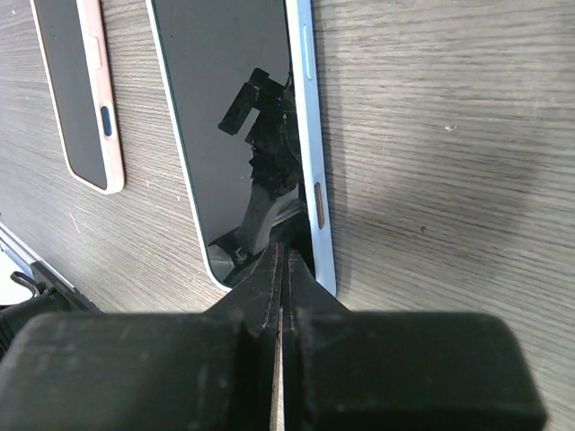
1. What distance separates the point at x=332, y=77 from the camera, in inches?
5.0 in
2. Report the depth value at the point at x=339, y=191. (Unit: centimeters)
14.0 cm
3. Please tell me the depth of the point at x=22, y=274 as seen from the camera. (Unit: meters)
0.486 m
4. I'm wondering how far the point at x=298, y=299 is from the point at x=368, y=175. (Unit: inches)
2.4 in
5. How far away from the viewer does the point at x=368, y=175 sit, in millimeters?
130 mm
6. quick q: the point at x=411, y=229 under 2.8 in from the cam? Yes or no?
no
